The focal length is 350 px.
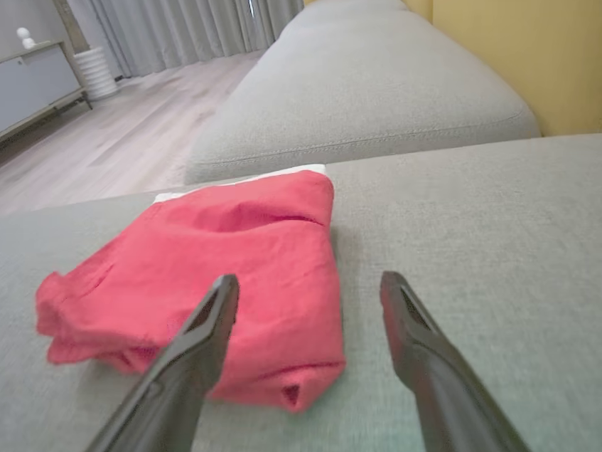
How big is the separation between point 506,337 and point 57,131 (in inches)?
115.75

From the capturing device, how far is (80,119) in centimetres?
253.9

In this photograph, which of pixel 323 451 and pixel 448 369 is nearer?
pixel 448 369

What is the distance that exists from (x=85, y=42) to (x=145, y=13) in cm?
69.5

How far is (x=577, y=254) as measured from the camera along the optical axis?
0.20 meters

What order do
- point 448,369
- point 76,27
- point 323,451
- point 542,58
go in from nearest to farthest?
1. point 448,369
2. point 323,451
3. point 542,58
4. point 76,27

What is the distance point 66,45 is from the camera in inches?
102.29

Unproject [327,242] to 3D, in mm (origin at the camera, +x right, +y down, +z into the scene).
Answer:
(15, 10, 199)

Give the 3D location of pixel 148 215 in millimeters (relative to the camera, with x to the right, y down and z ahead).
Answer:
(-107, -7, 248)

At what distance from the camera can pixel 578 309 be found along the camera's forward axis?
173 mm

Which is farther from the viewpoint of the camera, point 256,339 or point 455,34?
point 455,34

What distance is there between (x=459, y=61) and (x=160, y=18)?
3.47 meters

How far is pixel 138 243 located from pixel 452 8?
1142mm

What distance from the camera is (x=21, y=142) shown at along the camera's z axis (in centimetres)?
239.5

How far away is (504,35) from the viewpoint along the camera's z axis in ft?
2.15

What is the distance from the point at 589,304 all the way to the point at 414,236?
0.341ft

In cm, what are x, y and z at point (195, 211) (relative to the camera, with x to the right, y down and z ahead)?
(-6.7, -0.9, 22.6)

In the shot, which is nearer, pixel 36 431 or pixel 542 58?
pixel 36 431

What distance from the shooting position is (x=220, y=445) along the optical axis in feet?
0.49

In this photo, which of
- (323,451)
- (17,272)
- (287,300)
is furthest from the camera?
(17,272)

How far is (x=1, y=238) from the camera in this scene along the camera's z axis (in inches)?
14.95

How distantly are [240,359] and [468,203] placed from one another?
0.675ft

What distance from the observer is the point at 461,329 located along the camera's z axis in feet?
0.58
